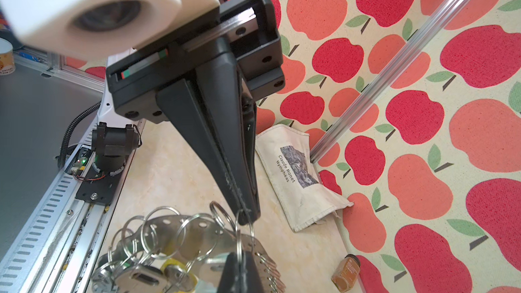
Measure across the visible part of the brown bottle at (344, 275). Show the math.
True size ~ 10.7 cm
Edge pixels: (338, 288), (356, 256)
Size in pixels = sqrt((356 - 338)**2 + (288 - 256)**2) = 37 px
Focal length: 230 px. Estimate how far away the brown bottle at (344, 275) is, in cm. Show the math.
Distance = focal length * true size / size in pixels = 230 * 10.7 / 37 = 66.5 cm
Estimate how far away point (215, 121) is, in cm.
11.6
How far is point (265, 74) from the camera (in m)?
0.16
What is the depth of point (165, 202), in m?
0.57
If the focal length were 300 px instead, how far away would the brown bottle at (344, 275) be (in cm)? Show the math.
Distance = focal length * true size / size in pixels = 300 * 10.7 / 37 = 86.8 cm
